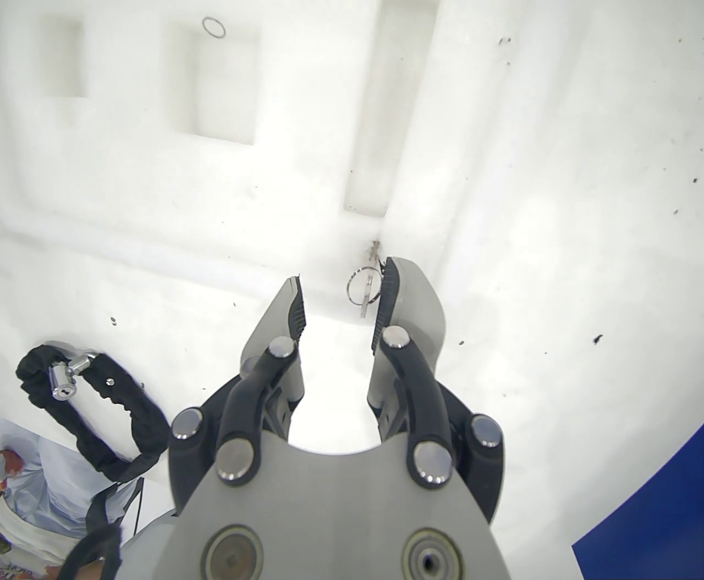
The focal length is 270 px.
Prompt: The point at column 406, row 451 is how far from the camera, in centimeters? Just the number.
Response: 6.1

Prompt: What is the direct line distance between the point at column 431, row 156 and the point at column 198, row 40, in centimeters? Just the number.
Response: 13.6

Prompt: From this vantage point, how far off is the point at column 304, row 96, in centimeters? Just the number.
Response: 13.4

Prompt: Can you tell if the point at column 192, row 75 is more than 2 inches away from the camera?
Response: yep

